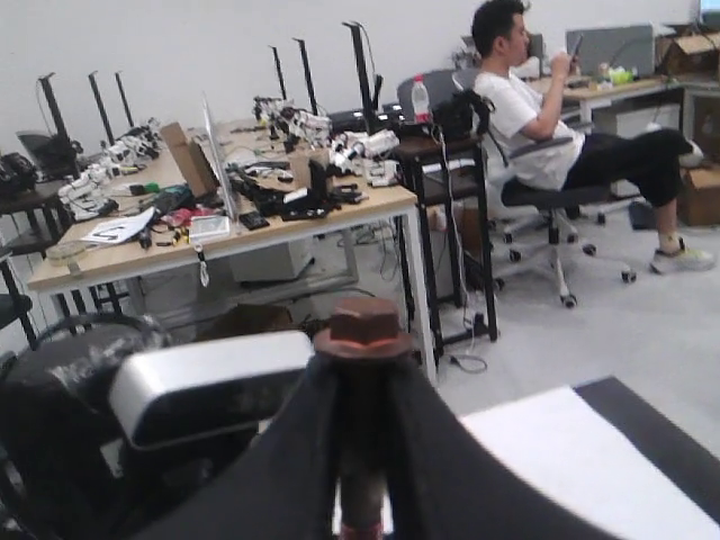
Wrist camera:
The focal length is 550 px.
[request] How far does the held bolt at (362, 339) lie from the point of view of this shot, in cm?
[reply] Approx. 11.0 cm
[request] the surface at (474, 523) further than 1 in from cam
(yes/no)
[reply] Yes
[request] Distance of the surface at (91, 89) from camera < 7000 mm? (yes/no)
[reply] Yes
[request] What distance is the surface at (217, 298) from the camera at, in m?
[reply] Approx. 3.110 m
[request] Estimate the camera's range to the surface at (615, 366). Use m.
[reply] Approx. 1.979 m
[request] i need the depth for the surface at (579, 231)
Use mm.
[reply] Approx. 3169 mm
